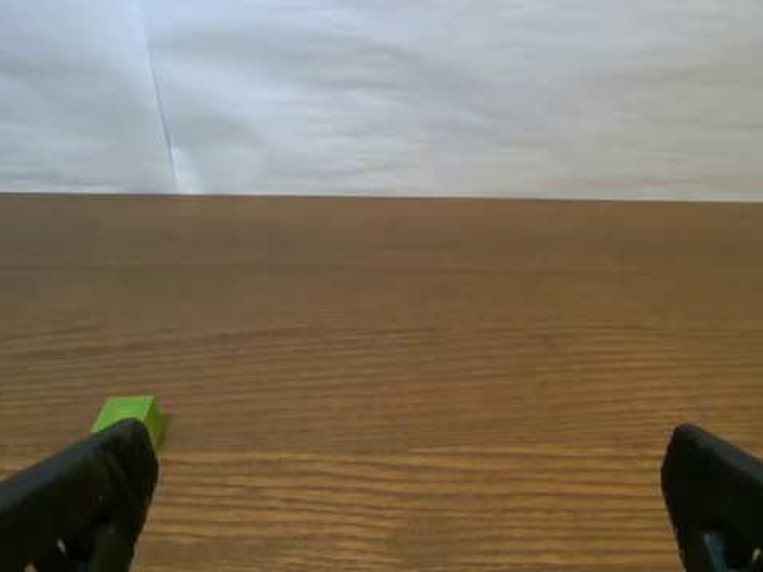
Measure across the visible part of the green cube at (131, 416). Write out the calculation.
True size ≈ 3.4 cm
Edges: (103, 408), (162, 425)
Size in the image = √((162 − 103)² + (425 − 408)²) = 61 px
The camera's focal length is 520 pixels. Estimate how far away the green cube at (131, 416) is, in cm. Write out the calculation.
Depth = focal length × true size ÷ size in the image = 520 × 3.4 ÷ 61 = 29.0 cm
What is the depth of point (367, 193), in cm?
64.5
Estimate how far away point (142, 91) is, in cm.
56.5
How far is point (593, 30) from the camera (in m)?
0.554
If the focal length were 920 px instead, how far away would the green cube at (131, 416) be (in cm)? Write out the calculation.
Depth = focal length × true size ÷ size in the image = 920 × 3.4 ÷ 61 = 51.3 cm
